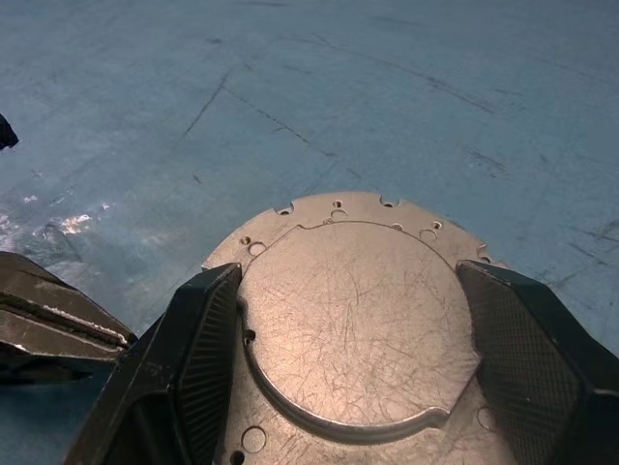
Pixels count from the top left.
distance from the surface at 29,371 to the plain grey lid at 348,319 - 86 mm
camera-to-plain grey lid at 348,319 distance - 92 mm
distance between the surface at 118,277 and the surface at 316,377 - 109 mm
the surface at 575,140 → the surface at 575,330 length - 165 mm
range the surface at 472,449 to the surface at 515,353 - 22 mm
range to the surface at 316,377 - 84 mm
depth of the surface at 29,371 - 100 mm
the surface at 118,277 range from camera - 157 mm
